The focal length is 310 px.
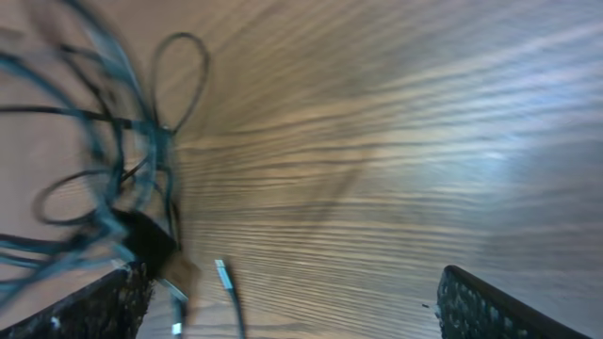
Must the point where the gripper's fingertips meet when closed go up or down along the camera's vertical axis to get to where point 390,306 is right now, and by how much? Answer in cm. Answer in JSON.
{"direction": "down", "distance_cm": 5.3}

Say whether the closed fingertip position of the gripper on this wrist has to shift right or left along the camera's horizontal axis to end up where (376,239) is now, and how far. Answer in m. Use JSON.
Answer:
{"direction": "right", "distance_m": 0.050}

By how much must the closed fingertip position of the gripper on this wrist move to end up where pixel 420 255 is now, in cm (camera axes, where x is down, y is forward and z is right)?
(1.7, 8.6, 7.2)

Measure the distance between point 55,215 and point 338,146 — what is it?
2.159 ft

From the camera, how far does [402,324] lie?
0.187 metres

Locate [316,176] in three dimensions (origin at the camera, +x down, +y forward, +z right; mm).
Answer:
(6, 224, 12)

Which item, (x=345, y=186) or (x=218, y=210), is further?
(x=218, y=210)

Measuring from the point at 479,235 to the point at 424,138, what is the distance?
6.0 centimetres

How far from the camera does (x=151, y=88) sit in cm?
36.7

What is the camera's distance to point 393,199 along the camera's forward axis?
0.623 ft

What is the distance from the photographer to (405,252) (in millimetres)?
186

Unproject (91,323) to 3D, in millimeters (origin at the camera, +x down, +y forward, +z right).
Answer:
(36, 70, -48)

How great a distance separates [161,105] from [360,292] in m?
0.294

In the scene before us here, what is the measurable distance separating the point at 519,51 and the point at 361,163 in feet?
0.335

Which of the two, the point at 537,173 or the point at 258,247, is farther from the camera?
the point at 258,247

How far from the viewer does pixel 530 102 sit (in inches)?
5.80

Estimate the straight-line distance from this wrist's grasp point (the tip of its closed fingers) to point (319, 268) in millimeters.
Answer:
136

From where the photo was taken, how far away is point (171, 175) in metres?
0.341

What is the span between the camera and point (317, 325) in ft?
0.742

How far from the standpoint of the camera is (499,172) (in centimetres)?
15.6

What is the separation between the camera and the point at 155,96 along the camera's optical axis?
0.360 metres

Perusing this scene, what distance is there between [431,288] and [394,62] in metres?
0.137

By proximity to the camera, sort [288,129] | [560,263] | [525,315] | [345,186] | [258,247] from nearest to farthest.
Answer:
[525,315]
[560,263]
[345,186]
[288,129]
[258,247]

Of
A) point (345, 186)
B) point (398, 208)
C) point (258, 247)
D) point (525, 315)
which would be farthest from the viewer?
point (258, 247)

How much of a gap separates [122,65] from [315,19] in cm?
31.5

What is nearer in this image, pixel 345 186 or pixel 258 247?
pixel 345 186

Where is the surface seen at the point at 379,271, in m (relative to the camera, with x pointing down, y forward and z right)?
(0.067, 0.196, 0.052)
